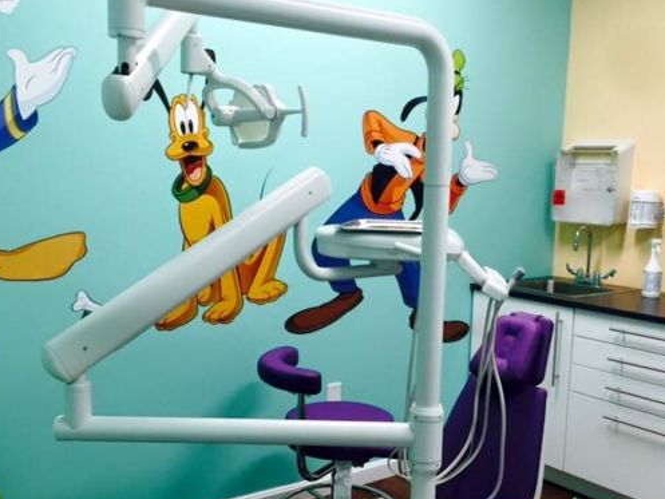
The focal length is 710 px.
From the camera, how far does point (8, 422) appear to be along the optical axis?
2.39m

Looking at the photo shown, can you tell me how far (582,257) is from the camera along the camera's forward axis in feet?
12.6

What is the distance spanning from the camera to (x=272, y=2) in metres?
0.91

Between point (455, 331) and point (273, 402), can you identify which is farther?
point (455, 331)

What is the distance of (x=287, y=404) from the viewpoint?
3.01 metres

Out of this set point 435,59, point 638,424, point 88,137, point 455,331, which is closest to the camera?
point 435,59

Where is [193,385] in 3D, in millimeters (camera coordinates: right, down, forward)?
(-544, 533, 2761)

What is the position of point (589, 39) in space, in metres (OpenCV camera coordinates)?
(1.36, -1.11, 3.75)

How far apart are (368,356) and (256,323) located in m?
0.63

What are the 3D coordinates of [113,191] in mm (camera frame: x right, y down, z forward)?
(-778, -204, 2523)

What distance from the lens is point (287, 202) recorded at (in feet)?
3.66

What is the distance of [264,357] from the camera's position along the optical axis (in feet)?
8.73

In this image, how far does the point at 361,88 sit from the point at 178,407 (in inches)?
60.3

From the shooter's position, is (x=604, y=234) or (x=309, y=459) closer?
(x=309, y=459)

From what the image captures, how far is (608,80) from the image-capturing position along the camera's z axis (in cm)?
366

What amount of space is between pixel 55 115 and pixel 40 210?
1.05ft

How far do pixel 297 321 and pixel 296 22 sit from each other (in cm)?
218

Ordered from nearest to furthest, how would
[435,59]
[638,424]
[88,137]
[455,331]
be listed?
[435,59], [88,137], [638,424], [455,331]

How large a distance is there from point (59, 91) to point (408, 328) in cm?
187

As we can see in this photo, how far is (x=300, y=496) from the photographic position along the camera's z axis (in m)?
3.11

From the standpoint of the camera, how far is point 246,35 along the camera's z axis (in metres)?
2.74

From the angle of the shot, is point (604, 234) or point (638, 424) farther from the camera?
point (604, 234)

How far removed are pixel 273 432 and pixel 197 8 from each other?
604mm
